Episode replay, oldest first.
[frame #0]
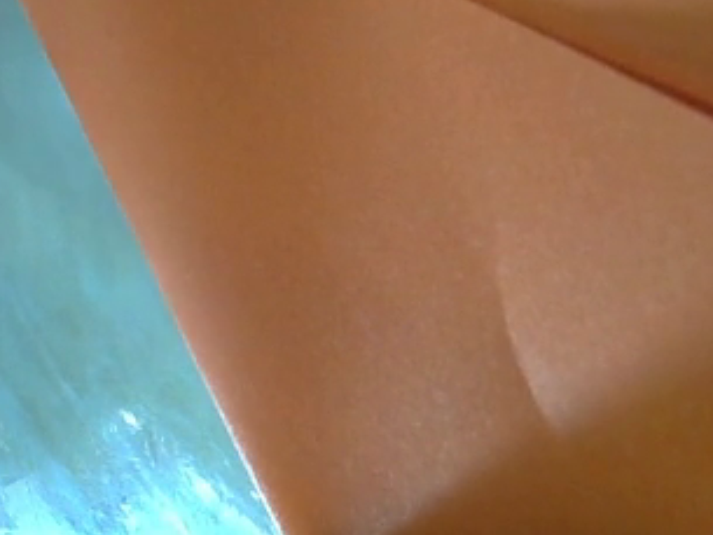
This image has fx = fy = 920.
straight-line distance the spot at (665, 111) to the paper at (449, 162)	1.6 cm.
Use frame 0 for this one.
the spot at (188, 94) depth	8.2 cm.
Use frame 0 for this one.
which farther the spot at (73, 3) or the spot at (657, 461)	The spot at (73, 3).
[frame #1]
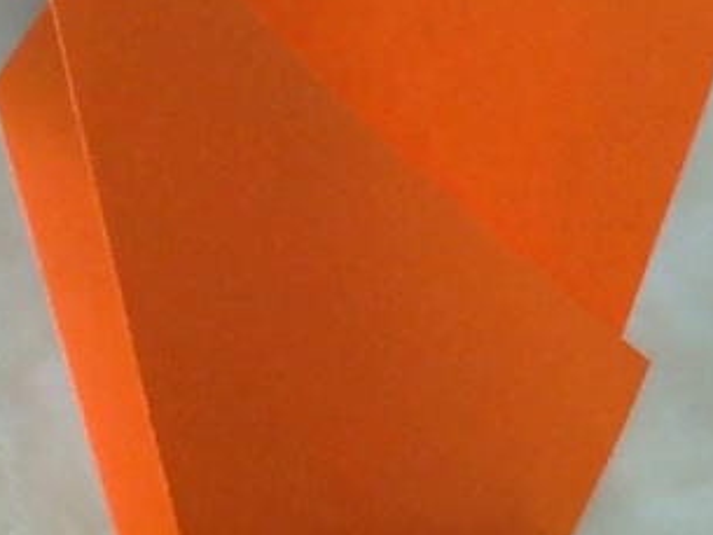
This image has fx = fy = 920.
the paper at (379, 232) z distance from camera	10.1 cm.
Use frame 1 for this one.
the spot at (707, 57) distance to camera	13.2 cm.
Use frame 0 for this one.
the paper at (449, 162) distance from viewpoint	6.4 cm.
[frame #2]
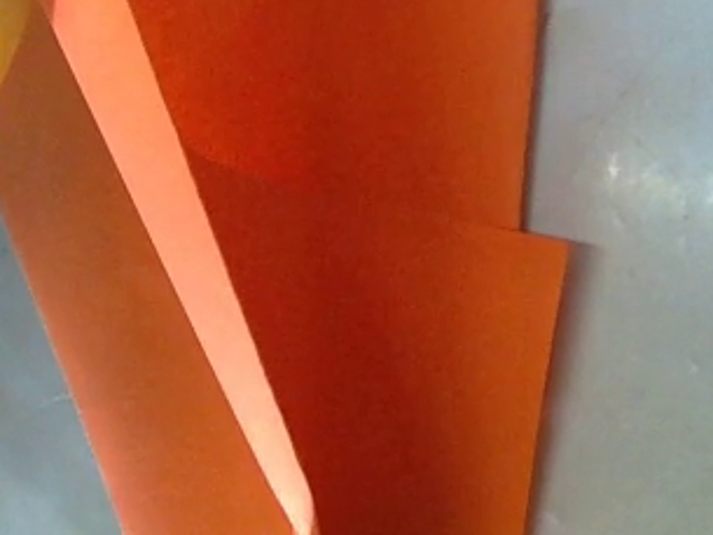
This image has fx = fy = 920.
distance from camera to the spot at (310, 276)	9.0 cm.
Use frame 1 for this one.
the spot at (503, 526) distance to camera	10.8 cm.
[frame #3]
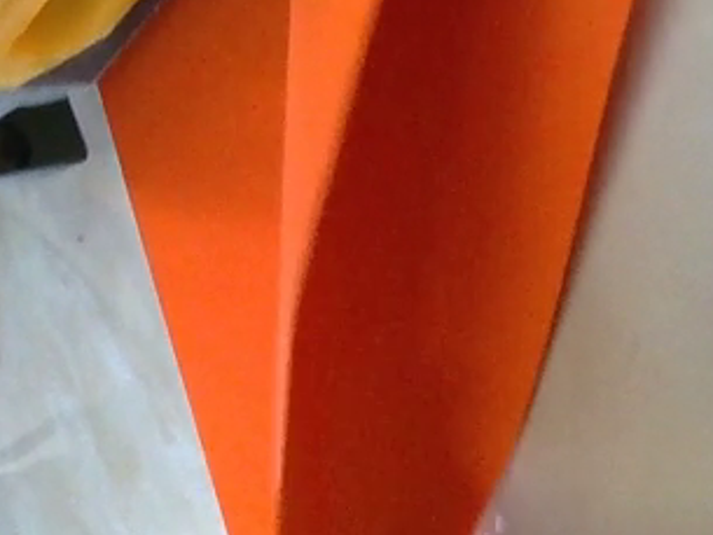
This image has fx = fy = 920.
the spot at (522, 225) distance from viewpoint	7.6 cm.
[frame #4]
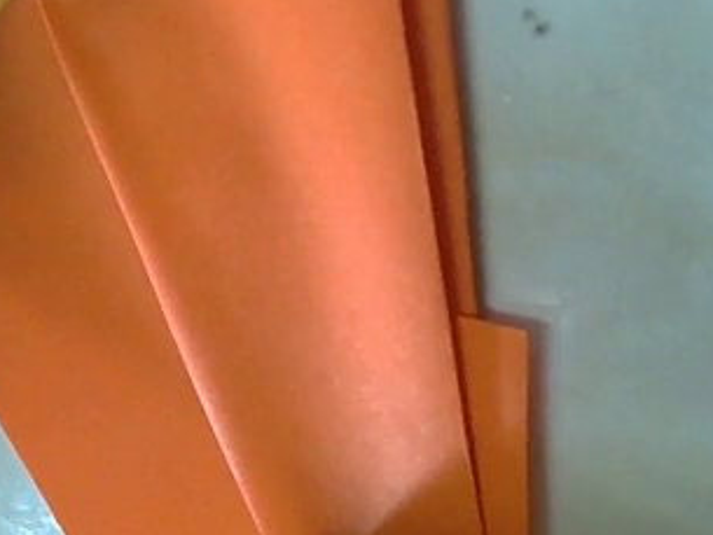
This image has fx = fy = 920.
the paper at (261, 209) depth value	8.2 cm.
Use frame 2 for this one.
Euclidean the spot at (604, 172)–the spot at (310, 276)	2.9 cm.
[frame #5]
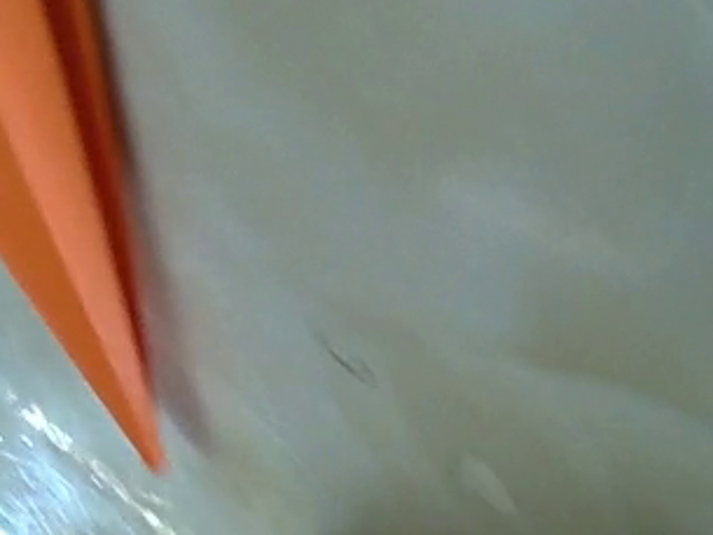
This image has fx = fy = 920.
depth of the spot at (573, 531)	7.1 cm.
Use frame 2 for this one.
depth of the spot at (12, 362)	14.2 cm.
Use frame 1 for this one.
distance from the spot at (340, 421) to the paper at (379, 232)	2.1 cm.
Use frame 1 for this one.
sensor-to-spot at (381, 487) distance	9.9 cm.
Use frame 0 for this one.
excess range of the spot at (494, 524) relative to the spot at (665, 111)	2.1 cm.
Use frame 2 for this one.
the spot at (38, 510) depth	13.7 cm.
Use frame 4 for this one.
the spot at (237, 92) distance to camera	7.9 cm.
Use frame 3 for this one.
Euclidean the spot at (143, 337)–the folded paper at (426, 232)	8.2 cm.
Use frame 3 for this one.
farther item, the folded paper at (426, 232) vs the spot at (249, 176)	The spot at (249, 176).
